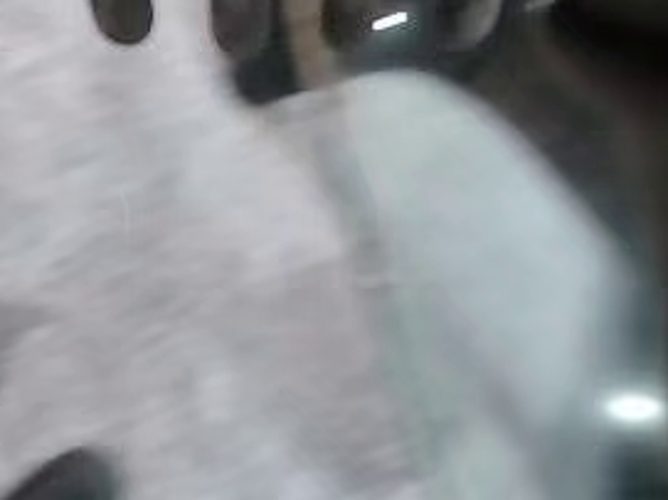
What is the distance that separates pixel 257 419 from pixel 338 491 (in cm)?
9.7

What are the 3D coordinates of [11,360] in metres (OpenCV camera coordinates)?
(-0.251, 0.086, 0.596)

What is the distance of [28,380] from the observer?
0.599m

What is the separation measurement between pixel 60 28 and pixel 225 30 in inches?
23.05

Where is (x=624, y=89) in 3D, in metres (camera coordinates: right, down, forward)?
(0.024, -0.013, 0.065)

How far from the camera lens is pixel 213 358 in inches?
26.05

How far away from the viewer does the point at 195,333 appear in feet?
2.161

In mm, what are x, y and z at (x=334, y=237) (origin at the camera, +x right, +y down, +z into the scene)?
(0, -12, 725)

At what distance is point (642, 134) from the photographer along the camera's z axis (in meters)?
0.067

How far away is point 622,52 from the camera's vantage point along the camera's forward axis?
6.3cm

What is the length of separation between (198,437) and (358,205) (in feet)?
0.847

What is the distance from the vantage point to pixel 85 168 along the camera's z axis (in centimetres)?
64.3

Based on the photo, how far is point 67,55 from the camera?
0.651m

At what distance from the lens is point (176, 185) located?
672 millimetres

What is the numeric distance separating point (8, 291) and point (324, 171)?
0.982 ft

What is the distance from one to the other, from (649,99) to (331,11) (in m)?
0.125

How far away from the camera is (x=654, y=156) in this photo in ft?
0.230

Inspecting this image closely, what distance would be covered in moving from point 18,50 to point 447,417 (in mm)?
503
